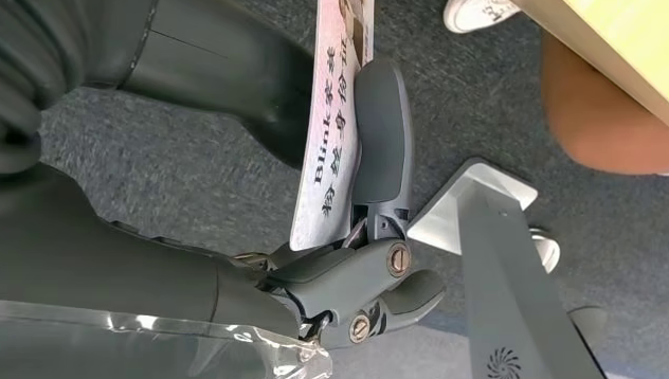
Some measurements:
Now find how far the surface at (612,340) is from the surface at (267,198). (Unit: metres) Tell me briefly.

Roughly 1.87 meters.

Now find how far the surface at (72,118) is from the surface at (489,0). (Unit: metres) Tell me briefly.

Roughly 0.91 meters.

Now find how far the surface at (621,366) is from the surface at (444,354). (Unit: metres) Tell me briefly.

Roughly 1.14 meters.

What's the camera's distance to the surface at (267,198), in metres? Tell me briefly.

Looks like 1.22 meters.

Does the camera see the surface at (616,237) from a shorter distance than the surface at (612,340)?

yes

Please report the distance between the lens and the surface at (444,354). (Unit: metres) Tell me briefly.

The depth is 1.92 meters.

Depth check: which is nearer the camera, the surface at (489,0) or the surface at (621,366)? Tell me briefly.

The surface at (489,0) is nearer the lens.

